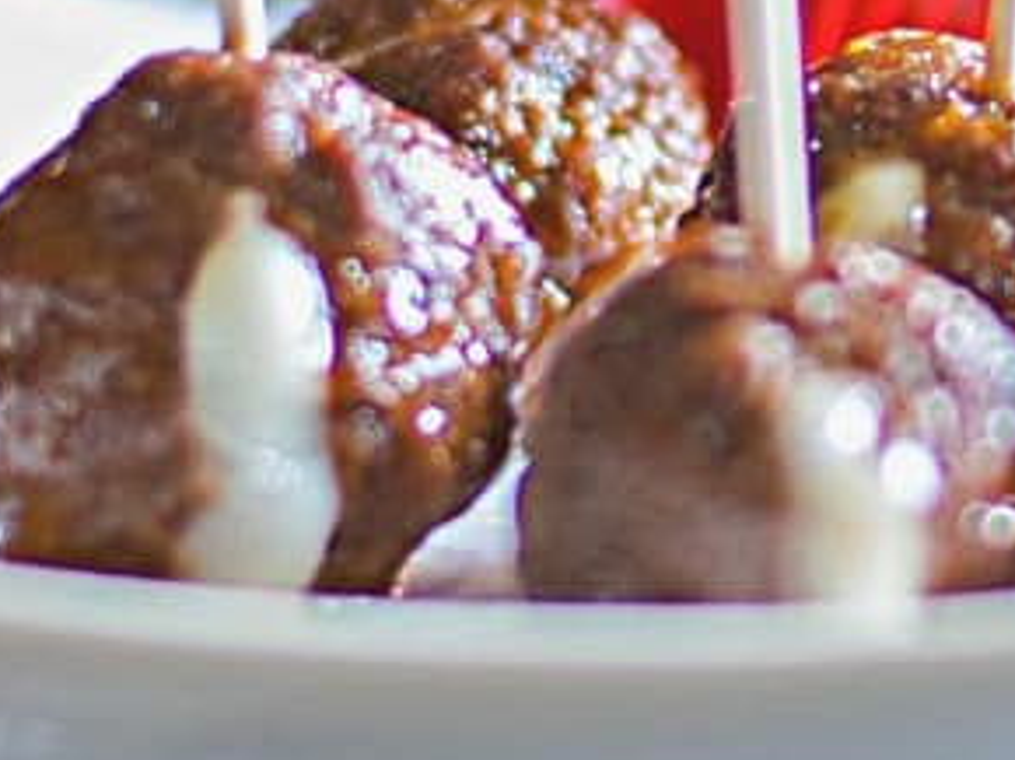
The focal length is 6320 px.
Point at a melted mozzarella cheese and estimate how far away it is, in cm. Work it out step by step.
Location: (260, 404)
Edges: (246, 190), (264, 583)
Size in the image = √((264 − 246)² + (583 − 190)²) = 393 px
Actual size ≈ 2.0 cm
Depth = focal length × actual size ÷ size in the image = 6320 × 2.0 ÷ 393 = 32.2 cm
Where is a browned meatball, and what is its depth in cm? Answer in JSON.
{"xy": [239, 327], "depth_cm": 32.3}
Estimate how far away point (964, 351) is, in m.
0.320
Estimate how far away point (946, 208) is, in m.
0.335
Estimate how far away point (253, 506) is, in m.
0.324
